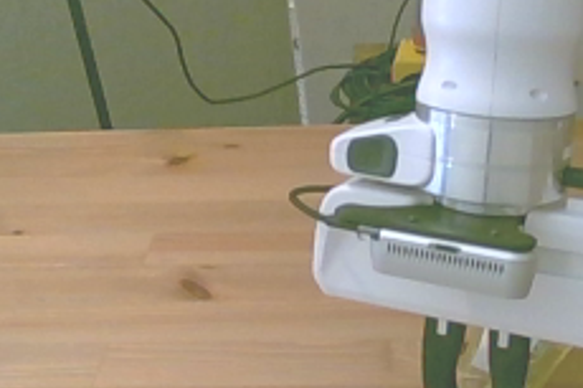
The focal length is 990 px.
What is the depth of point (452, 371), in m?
0.578
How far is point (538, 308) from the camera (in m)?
0.541
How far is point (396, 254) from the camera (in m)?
0.567
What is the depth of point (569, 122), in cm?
51.9
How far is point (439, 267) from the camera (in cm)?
55.8
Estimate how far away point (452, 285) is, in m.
0.558
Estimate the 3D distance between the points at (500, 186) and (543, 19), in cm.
8.7
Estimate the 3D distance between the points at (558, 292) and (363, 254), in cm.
11.5
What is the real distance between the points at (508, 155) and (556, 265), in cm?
7.1
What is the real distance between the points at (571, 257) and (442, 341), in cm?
9.6
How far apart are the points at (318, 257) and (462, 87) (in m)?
0.145
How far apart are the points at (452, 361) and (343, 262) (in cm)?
8.5
